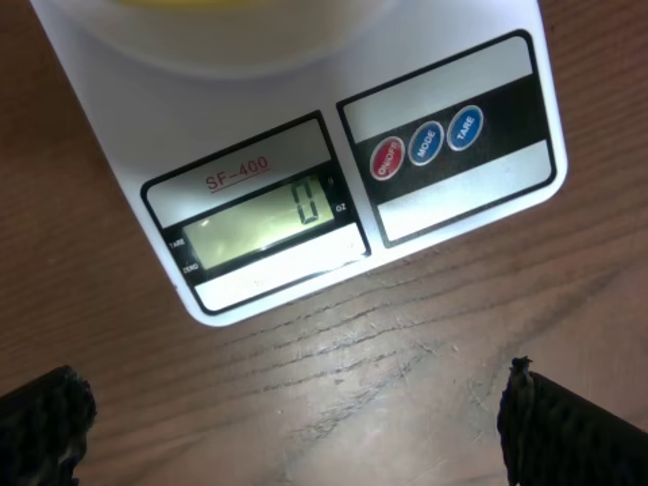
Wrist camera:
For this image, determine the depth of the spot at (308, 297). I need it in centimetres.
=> 18.4 cm
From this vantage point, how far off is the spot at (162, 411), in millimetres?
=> 190 mm
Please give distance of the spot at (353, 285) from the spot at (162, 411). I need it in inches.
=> 4.0 in
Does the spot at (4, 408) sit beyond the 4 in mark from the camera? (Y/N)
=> N
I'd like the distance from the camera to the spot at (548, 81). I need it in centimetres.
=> 15.3 cm
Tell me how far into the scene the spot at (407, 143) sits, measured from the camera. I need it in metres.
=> 0.154 m
